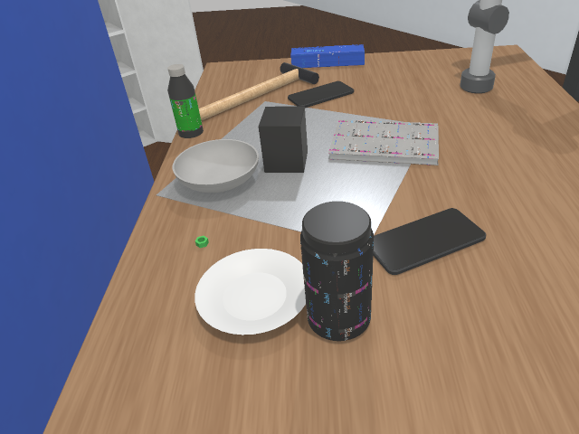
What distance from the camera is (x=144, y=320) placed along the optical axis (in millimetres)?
593

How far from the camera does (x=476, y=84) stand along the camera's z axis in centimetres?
100.5

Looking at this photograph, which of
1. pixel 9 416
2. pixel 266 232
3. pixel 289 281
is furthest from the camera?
pixel 9 416

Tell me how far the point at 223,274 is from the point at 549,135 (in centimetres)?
65.4

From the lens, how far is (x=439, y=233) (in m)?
0.66

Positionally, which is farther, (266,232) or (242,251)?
(266,232)

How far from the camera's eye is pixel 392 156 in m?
0.82

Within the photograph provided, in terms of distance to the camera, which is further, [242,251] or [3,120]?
[3,120]

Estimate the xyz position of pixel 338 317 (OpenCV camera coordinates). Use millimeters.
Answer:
(53, 109, 511)

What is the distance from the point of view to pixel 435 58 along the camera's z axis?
119.6 cm

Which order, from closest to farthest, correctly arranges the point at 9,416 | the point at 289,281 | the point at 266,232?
the point at 289,281 → the point at 266,232 → the point at 9,416

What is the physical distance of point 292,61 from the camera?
1200 millimetres

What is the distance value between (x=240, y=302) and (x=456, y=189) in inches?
15.49

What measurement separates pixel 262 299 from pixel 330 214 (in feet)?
0.56

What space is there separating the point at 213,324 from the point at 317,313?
12.4 centimetres

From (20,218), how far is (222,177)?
1.209ft

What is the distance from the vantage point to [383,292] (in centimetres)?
59.5

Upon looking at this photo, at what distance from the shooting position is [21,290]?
857 mm

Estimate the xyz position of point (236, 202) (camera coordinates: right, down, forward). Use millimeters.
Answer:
(-85, -24, 772)

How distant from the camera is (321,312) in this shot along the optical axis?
51.4cm

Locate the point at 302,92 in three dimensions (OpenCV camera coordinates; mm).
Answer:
(30, -279, 1069)

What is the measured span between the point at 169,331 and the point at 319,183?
0.35m

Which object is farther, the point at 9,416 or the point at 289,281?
the point at 9,416
